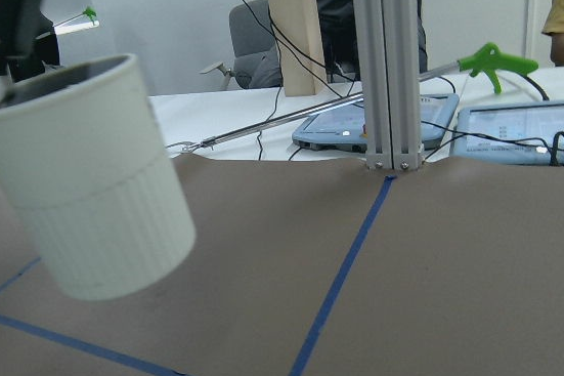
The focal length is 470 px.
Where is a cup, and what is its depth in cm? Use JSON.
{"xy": [94, 196], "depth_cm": 22.3}
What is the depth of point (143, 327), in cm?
46.2
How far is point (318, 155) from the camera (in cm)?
94.7
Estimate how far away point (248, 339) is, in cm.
41.6
